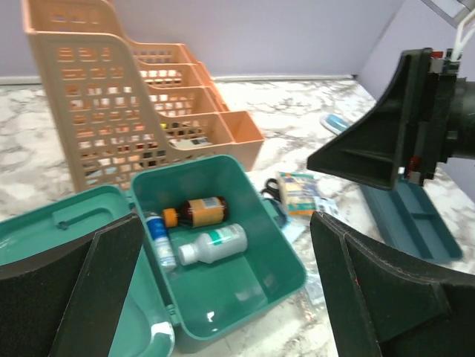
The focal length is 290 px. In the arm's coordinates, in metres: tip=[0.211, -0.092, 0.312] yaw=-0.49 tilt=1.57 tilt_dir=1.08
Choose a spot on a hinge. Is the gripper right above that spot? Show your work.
Hinge: at (174, 317)
Where the gripper would land: (176, 342)
Error right in the picture ≈ -0.013 m
Error up in the picture ≈ -0.003 m
Picture right, in the arm's axes = (cos(yaw), sin(yaw)) = (cos(-0.49), sin(-0.49)) = (0.882, -0.471)
Picture up, in the arm's axes = (-sin(yaw), cos(yaw)) = (0.471, 0.882)
Move = error right × picture right + error up × picture up = -0.013 × (0.882, -0.471) + (-0.003) × (0.471, 0.882) = (-0.013, 0.003) m
New position = tip + move = (0.211, -0.092) + (-0.013, 0.003) = (0.198, -0.089) m
Length of the move = √((-0.013)² + 0.003²) = 0.013 m
Lined up (within 0.02 m)? 0.013 < 0.02, so yes
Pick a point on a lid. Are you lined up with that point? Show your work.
Lid: at (144, 332)
Where the gripper would land: (176, 342)
Error right in the picture ≈ -0.038 m
Error up in the picture ≈ -0.011 m (measured parallel to the ground, though from here the point appears above the landing spot)
Picture right, in the arm's axes = (cos(yaw), sin(yaw)) = (cos(-0.49), sin(-0.49)) = (0.882, -0.471)
Picture up, in the arm's axes = (-sin(yaw), cos(yaw)) = (0.471, 0.882)
Move = error right × picture right + error up × picture up = -0.038 × (0.882, -0.471) + (-0.011) × (0.471, 0.882) = (-0.039, 0.008) m
New position = tip + move = (0.211, -0.092) + (-0.039, 0.008) = (0.172, -0.084) m
Length of the move = √((-0.039)² + 0.008²) = 0.040 m
Lined up (within 0.02 m)? 0.040 ≥ 0.02, so no
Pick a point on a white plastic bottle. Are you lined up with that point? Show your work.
White plastic bottle: at (220, 243)
Where the gripper would land: (176, 342)
Error right in the picture ≈ 0.044 m
Error up in the picture ≈ 0.122 m
Picture right, in the arm's axes = (cos(yaw), sin(yaw)) = (cos(-0.49), sin(-0.49)) = (0.882, -0.471)
Picture up, in the arm's axes = (-sin(yaw), cos(yaw)) = (0.471, 0.882)
Move = error right × picture right + error up × picture up = 0.044 × (0.882, -0.471) + 0.122 × (0.471, 0.882) = (0.096, 0.087) m
New position = tip + move = (0.211, -0.092) + (0.096, 0.087) = (0.307, -0.005) m
Length of the move = √(0.096² + 0.087²) = 0.130 m
Lined up (within 0.02 m)? 0.130 ≥ 0.02, so no
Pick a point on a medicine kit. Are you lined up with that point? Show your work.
Medicine kit: at (187, 306)
Where the gripper would land: (176, 342)
Error right in the picture ≈ 0.010 m
Error up in the picture ≈ 0.044 m
Picture right, in the arm's axes = (cos(yaw), sin(yaw)) = (cos(-0.49), sin(-0.49)) = (0.882, -0.471)
Picture up, in the arm's axes = (-sin(yaw), cos(yaw)) = (0.471, 0.882)
Move = error right × picture right + error up × picture up = 0.010 × (0.882, -0.471) + 0.044 × (0.471, 0.882) = (0.030, 0.034) m
New position = tip + move = (0.211, -0.092) + (0.030, 0.034) = (0.241, -0.058) m
Length of the move = √(0.030² + 0.034²) = 0.045 m
Lined up (within 0.02 m)? 0.045 ≥ 0.02, so no
